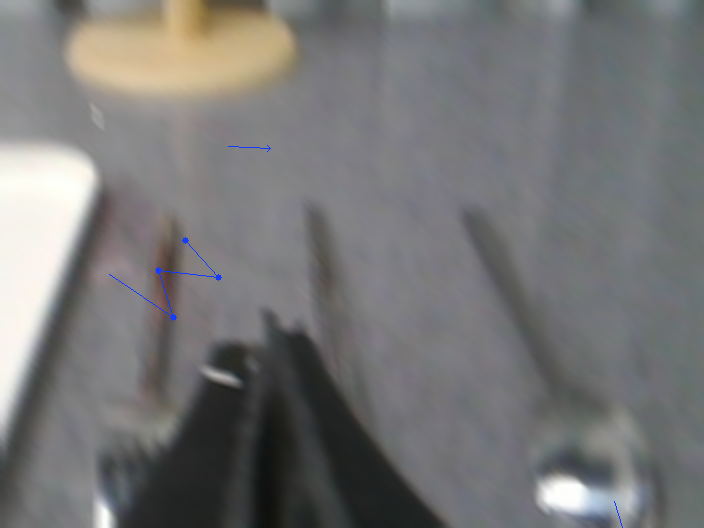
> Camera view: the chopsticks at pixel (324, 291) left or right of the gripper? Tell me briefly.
Should be right.
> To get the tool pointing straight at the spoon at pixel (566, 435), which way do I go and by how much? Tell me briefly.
3.6in right and 4.5in down, then it's aligned.
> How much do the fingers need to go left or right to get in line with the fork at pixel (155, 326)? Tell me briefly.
For the fork at pixel (155, 326): 1.5in left.
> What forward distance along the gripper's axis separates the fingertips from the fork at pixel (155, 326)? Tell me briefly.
Something like 8.1in.
